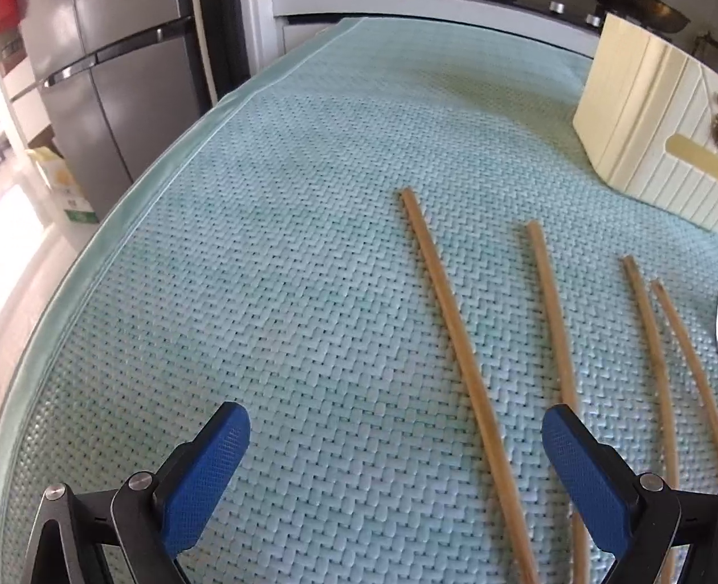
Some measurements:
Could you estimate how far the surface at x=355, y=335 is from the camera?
Roughly 14 cm.

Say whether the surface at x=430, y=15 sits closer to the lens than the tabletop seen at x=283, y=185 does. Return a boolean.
False

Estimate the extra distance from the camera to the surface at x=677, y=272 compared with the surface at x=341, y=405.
Roughly 3 cm.

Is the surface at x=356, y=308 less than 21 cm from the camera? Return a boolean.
True

